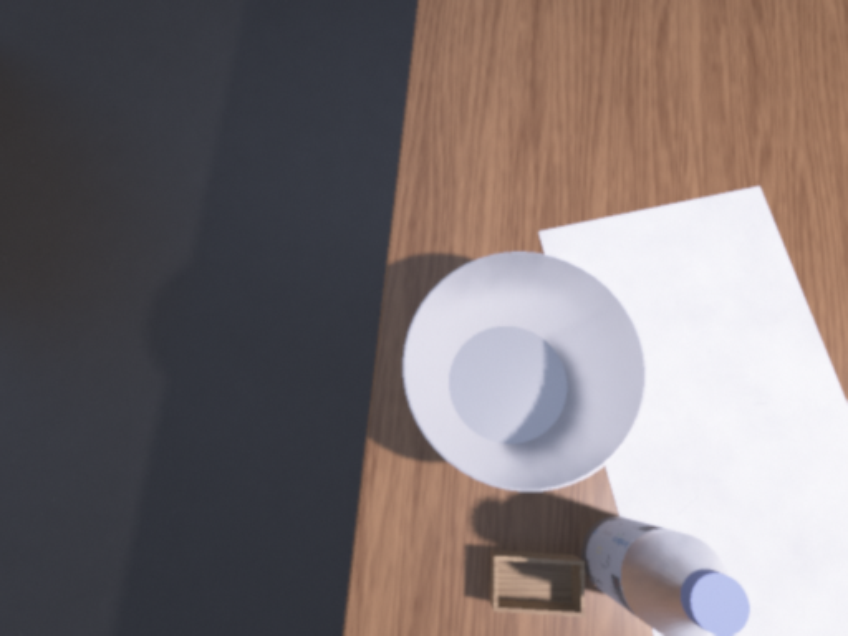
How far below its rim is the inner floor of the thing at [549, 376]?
~0.089 metres
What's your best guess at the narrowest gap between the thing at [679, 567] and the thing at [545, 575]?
~0.006 metres
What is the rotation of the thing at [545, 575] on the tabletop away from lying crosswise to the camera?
~3 degrees
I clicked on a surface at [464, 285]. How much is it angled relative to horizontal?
~71 degrees
